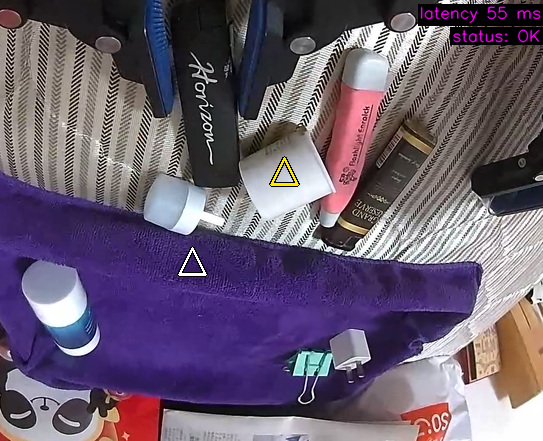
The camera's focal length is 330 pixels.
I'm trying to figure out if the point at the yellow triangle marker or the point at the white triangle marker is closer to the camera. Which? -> The point at the yellow triangle marker, I think.
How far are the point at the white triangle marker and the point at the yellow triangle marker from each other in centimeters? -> It comes to 5.9 cm.
